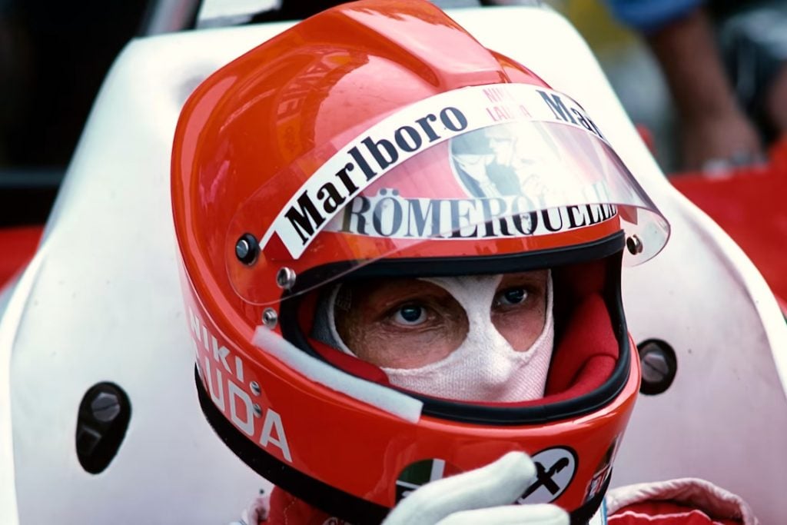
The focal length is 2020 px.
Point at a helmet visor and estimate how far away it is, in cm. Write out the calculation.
Location: (447, 191)
Opposite edges: (230, 226), (620, 163)
Span in the image = sqrt((620 - 230)^2 + (226 - 163)^2) = 395 px
True span: about 23.0 cm
Depth = focal length * true span / span in the image = 2020 * 23.0 / 395 = 117.6 cm
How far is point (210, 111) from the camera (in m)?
1.307
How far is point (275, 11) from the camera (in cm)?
163.8
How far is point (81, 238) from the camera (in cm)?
149.5
